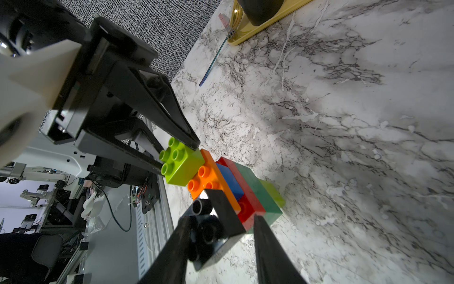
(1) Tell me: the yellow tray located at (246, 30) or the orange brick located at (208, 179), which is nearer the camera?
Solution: the orange brick
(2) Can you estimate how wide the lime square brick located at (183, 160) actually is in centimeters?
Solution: 3.7 cm
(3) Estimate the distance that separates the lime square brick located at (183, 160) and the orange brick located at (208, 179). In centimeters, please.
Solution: 2.6 cm
